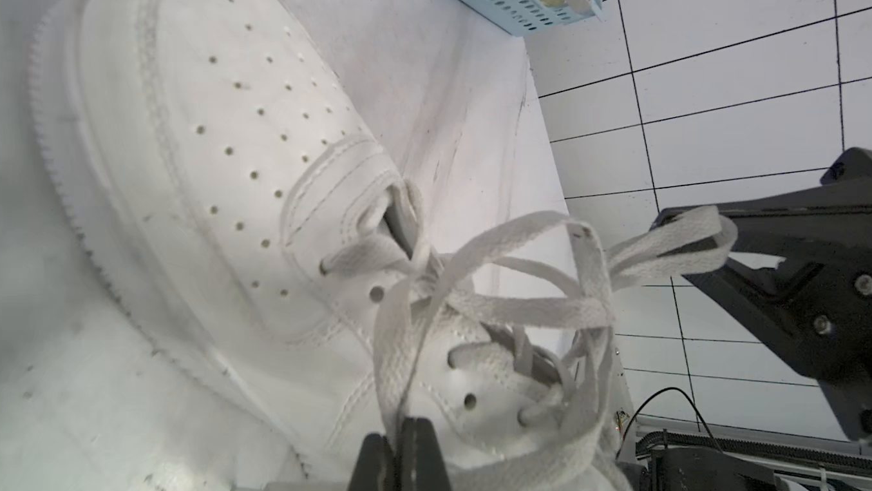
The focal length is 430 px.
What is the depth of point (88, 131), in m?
0.096
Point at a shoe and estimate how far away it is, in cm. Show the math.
Position in the image: (246, 215)
Opposite edges: (35, 120), (608, 417)
Apparent size = sqrt((608 - 35)**2 + (417 - 120)**2) = 645 px
Physical size ~ 15.8 cm
Distance = focal length * physical size / apparent size = 430 * 15.8 / 645 = 10.5 cm
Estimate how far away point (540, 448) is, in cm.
11.3
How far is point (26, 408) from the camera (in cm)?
10.5
